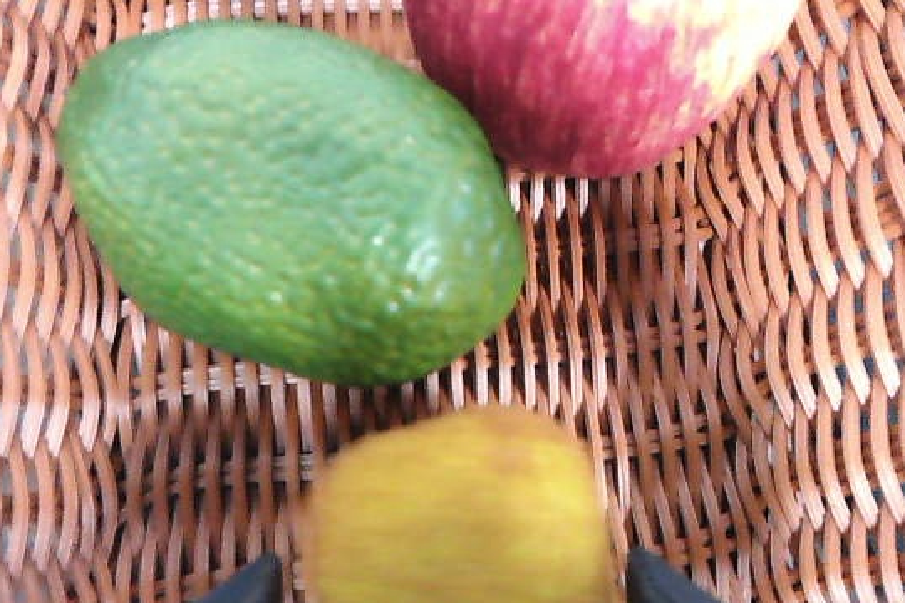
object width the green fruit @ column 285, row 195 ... 2 inches.
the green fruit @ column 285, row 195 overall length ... 3 inches.
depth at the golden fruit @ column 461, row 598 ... 4 inches.
